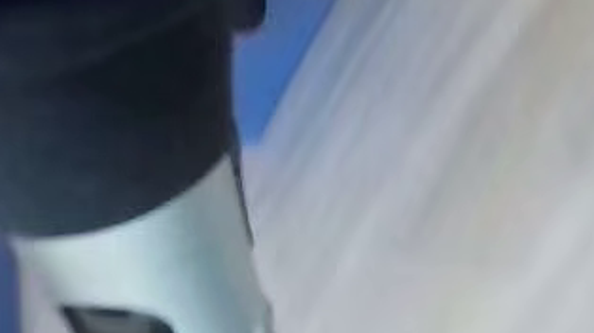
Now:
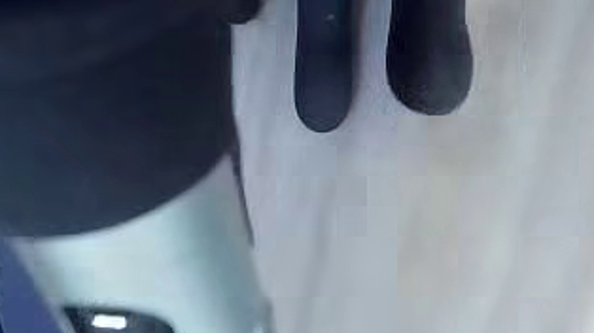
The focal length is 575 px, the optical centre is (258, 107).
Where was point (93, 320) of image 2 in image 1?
on the gripper
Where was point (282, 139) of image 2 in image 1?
hidden
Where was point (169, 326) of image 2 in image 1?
on the gripper
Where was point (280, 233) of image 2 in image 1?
out of view
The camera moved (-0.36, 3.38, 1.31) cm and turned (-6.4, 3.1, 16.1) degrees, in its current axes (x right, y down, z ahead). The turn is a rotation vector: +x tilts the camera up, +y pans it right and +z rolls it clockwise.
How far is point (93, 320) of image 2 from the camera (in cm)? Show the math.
In image 1: it moves with the camera, so can't triangulate
Depth ≈ 6.2 cm
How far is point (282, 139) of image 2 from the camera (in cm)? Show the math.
In image 1: hidden, so can't triangulate
Depth ≈ 16.1 cm
